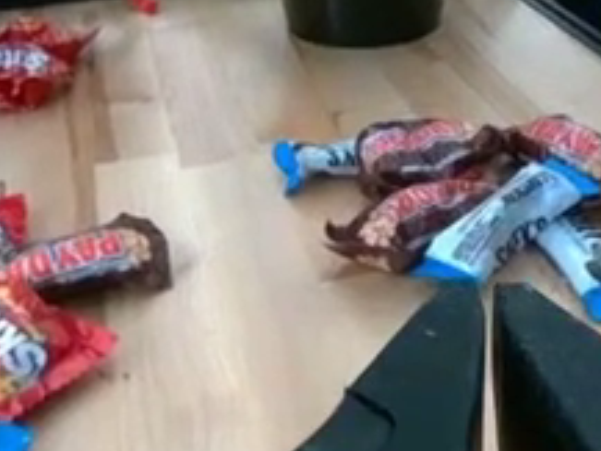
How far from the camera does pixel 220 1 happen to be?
69.8 centimetres

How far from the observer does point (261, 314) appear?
1.219ft

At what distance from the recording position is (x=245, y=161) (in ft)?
1.57

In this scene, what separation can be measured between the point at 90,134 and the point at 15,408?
22.8cm

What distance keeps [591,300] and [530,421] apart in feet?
0.93

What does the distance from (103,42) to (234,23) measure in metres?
0.09

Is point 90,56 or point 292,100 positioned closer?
point 292,100

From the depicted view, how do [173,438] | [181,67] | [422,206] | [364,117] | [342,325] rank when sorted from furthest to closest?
1. [181,67]
2. [364,117]
3. [422,206]
4. [342,325]
5. [173,438]

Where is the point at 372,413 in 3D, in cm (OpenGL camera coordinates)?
(0.6, -1.5, -7.3)

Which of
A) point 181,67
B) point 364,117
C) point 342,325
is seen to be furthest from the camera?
point 181,67

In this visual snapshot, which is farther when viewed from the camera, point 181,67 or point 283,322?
point 181,67

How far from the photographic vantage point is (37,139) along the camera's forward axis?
20.45 inches

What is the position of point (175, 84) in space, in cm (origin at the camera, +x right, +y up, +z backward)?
(-7.6, 8.9, -56.9)

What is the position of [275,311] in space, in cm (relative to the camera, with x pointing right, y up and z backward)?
(-0.9, -3.4, -37.2)

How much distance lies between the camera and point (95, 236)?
1.276 feet

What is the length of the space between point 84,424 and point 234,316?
2.84 inches

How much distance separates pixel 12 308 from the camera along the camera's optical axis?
0.35 m

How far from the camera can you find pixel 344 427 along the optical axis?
0.07 meters

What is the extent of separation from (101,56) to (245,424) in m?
0.37

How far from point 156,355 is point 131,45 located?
1.082 ft

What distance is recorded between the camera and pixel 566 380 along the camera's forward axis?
77 millimetres

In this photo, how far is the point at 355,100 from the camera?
530 mm
